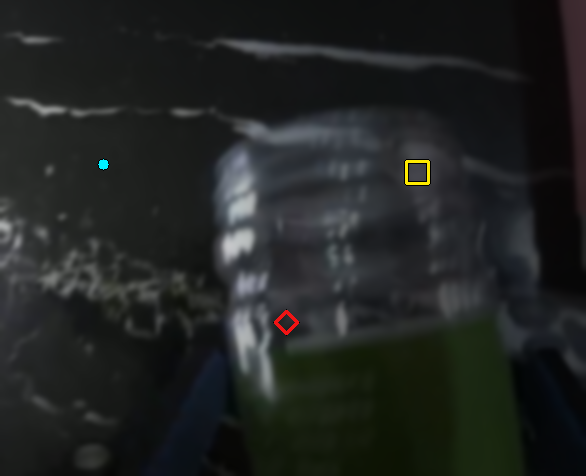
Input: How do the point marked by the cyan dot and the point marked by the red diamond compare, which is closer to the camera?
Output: point marked by the red diamond
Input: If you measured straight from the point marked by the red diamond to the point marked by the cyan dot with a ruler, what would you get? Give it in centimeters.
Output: 11.6
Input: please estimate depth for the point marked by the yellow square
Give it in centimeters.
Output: 9.4
